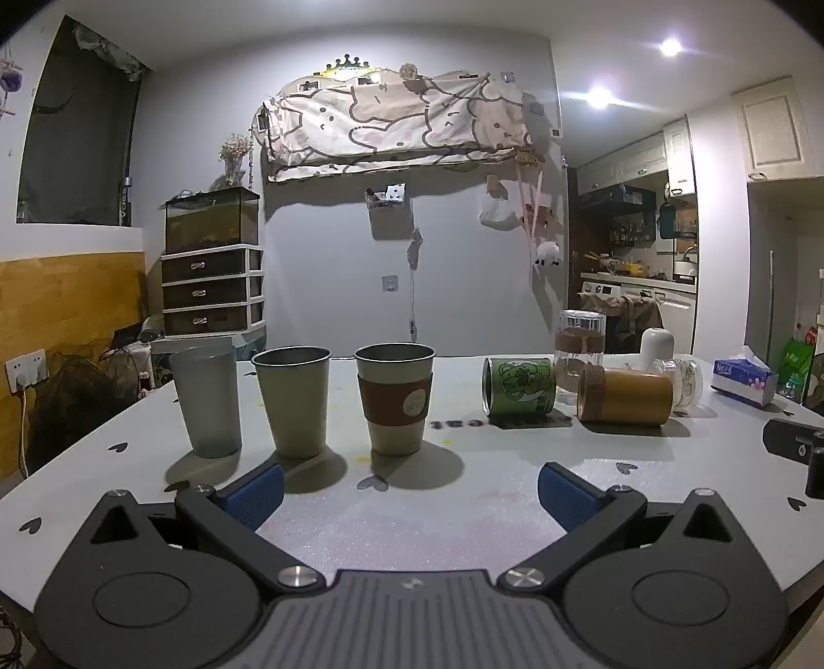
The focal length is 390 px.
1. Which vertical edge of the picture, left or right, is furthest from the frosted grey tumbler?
right
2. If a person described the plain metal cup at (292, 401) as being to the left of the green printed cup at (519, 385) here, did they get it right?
yes
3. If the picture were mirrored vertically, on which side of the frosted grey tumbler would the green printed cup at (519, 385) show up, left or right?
right
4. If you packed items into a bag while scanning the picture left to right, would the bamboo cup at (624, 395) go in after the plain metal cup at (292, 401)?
yes
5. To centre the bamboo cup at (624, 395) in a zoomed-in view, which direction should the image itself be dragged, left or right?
left
